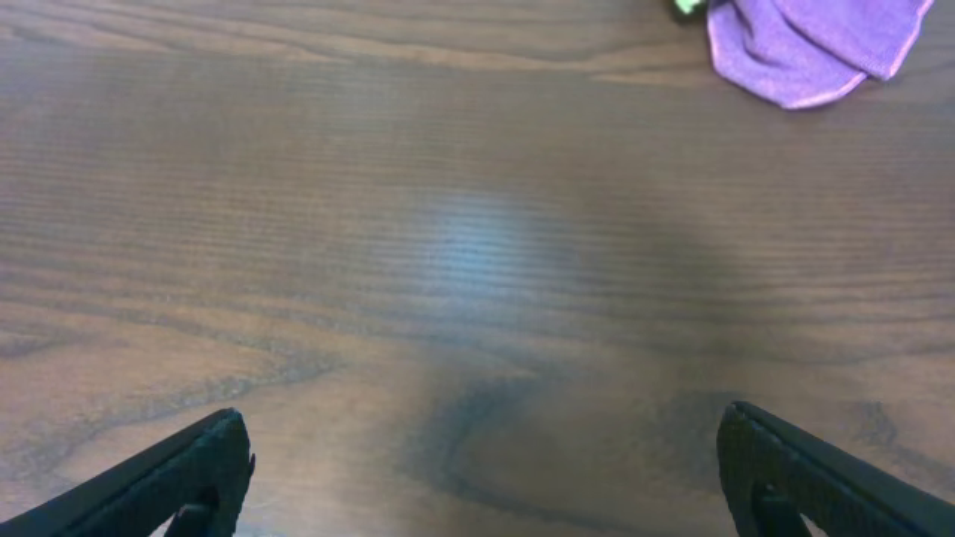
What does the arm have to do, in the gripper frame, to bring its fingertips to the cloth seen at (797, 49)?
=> right by 7.0 inches / up by 2.8 inches / forward by 8.6 inches
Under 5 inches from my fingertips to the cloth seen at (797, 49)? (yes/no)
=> no
